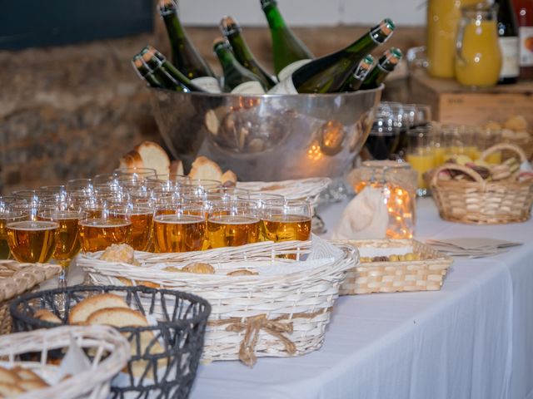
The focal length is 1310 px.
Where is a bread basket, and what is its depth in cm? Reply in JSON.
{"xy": [248, 298], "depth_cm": 162.7}
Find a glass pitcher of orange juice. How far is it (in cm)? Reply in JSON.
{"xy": [478, 46], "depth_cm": 309.0}
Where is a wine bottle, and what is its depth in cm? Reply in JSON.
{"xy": [334, 65], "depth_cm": 234.7}
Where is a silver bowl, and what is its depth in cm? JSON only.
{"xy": [268, 131], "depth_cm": 219.2}
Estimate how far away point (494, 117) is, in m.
3.059
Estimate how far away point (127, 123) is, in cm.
409.9
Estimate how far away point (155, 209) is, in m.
1.798
